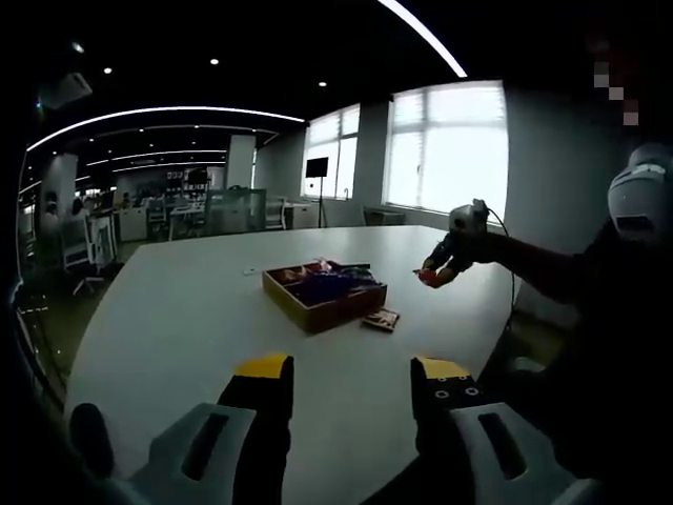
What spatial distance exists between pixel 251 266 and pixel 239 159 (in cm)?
525.8

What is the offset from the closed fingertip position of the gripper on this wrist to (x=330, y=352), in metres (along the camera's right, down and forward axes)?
(-0.025, 0.094, 0.184)

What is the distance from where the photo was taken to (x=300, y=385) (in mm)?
236

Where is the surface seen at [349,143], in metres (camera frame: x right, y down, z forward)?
(0.013, -1.930, 3.443)

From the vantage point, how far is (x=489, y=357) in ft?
0.956

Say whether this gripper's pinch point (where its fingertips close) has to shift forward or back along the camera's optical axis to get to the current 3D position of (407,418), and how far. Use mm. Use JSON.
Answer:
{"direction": "forward", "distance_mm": 70}

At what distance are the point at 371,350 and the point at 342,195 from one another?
359.2cm

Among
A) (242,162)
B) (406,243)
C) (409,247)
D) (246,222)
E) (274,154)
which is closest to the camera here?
(409,247)

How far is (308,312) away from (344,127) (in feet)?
12.914

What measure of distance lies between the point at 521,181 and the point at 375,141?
213.8 centimetres

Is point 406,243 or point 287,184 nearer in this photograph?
point 406,243

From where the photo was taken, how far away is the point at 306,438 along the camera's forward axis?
163 mm

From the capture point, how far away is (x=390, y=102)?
2.675 meters

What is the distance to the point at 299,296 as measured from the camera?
395 mm

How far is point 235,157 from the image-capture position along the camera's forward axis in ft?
14.882

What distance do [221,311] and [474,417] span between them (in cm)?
43.4

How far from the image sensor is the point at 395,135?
2.774 metres

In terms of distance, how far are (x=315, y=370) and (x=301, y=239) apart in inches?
33.21

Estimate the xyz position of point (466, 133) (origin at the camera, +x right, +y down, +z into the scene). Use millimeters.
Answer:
(1379, -1447, 2032)

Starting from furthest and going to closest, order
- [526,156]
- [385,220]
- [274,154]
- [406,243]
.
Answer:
[274,154]
[385,220]
[526,156]
[406,243]

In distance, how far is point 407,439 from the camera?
0.165 meters

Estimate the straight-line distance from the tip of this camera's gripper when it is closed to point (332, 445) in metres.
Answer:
0.141

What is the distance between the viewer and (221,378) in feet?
0.716

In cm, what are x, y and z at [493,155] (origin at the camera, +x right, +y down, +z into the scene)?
(158.6, -110.9, 185.2)

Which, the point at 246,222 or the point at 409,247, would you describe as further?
the point at 246,222

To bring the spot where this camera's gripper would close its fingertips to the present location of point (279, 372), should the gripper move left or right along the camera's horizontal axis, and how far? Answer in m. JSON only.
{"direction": "left", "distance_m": 0.028}
